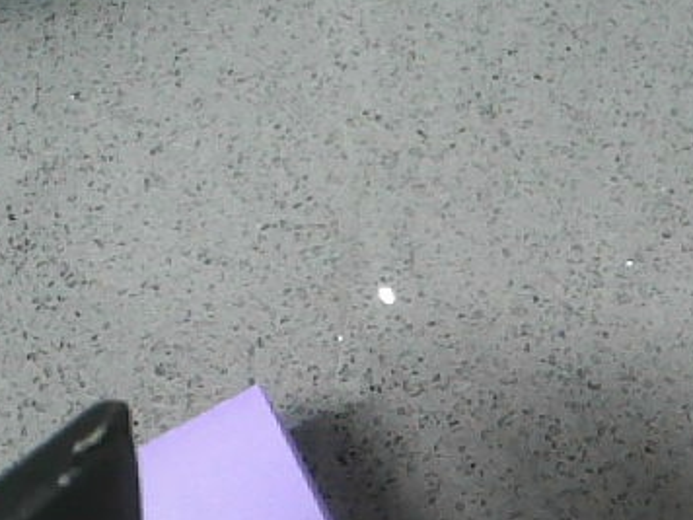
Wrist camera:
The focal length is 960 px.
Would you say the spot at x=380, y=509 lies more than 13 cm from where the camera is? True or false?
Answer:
True
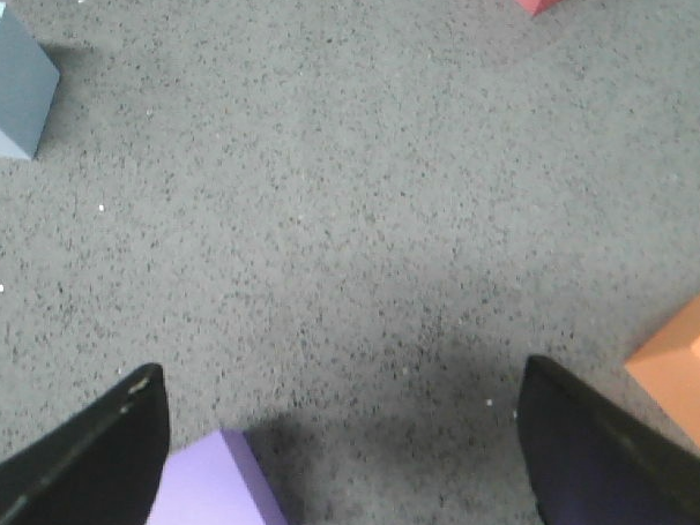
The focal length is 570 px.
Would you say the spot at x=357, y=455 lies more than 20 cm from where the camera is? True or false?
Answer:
True
